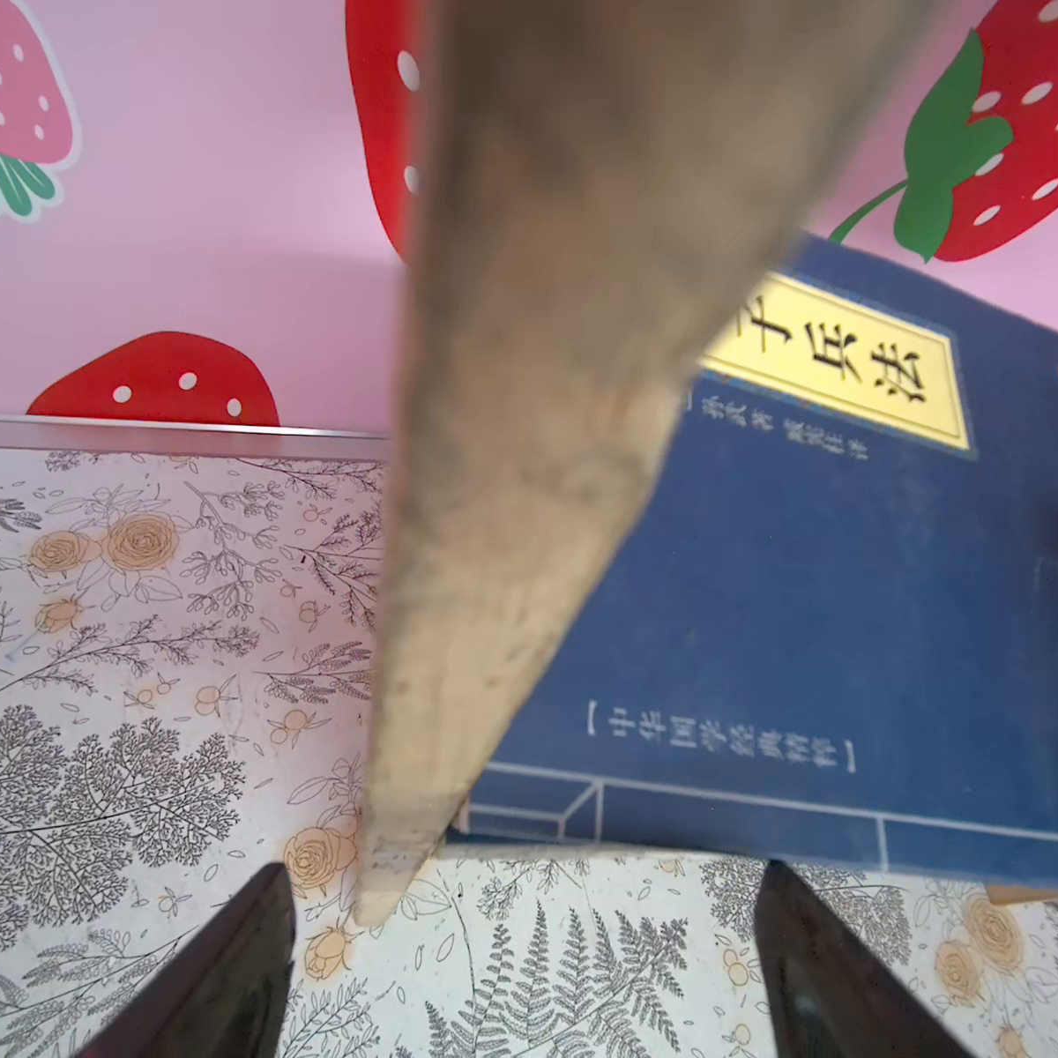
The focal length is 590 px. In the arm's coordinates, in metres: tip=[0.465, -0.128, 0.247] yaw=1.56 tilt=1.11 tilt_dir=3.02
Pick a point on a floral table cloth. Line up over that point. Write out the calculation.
Floral table cloth: pixel (38, 659)
Where the gripper would land: (414, 982)
Offset right in the picture ≈ -0.210 m
Offset up in the picture ≈ 0.132 m
Picture right, in the arm's axes = (cos(yaw), sin(yaw)) = (cos(1.56), sin(1.56)) = (0.011, 1.000)
Picture up, in the arm's axes = (-sin(yaw), cos(yaw)) = (-1.000, 0.011)
Move = offset right × picture right + offset up × picture up = -0.210 × (0.011, 1.000) + 0.132 × (-1.000, 0.011) = (-0.134, -0.209) m
Goal = tip + move = (0.465, -0.128) + (-0.134, -0.209) = (0.331, -0.337) m
Length of the move = √((-0.134)² + (-0.209)²) = 0.248 m
Lined up already (within 0.02 m)? 0.248 ≥ 0.02, so no
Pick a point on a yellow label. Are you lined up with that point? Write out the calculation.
Yellow label: pixel (814, 346)
Where the gripper would land: (414, 982)
Offset right in the picture ≈ 0.063 m
Offset up in the picture ≈ 0.105 m
Picture right, in the arm's axes = (cos(yaw), sin(yaw)) = (cos(1.56), sin(1.56)) = (0.011, 1.000)
Picture up, in the arm's axes = (-sin(yaw), cos(yaw)) = (-1.000, 0.011)
Move = offset right × picture right + offset up × picture up = 0.063 × (0.011, 1.000) + 0.105 × (-1.000, 0.011) = (-0.104, 0.064) m
Goal = tip + move = (0.465, -0.128) + (-0.104, 0.064) = (0.361, -0.064) m
Length of the move = √((-0.104)² + 0.064²) = 0.122 m
Lined up (within 0.02 m)? 0.122 ≥ 0.02, so no
